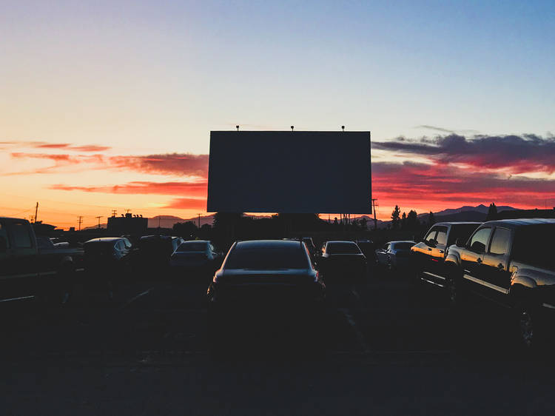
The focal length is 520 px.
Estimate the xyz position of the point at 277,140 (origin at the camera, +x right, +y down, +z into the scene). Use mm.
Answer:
(-32, -5820, 44656)

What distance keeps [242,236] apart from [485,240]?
67135 millimetres

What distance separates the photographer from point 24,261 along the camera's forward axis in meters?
10.1

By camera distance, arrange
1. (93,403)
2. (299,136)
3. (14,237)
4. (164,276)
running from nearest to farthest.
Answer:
(93,403) < (14,237) < (164,276) < (299,136)

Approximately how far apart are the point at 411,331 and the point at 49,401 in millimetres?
6369

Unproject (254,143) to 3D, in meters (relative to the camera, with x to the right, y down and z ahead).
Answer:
(-2.01, -5.52, 44.78)

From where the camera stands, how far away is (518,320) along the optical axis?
25.5ft

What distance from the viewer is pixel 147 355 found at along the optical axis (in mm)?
7543

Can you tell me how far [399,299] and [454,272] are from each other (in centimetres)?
335

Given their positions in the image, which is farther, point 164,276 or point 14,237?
point 164,276

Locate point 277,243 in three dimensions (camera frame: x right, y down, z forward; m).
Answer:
(0.01, 0.66, 9.51)

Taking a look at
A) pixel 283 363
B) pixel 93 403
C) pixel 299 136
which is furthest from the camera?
pixel 299 136

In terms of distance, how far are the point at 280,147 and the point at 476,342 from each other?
121 ft

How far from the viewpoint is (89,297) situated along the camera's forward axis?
14945 mm

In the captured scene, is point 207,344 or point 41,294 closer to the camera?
point 207,344

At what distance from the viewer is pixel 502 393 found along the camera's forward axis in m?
5.77

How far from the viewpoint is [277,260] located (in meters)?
8.68

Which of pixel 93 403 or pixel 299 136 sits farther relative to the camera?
pixel 299 136

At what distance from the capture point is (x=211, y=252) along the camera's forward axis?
20.1m

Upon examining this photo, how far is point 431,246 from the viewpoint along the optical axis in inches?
571

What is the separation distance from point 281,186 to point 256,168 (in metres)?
2.65

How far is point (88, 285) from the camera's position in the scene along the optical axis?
16094 millimetres

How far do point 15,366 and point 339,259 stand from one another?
1499 centimetres
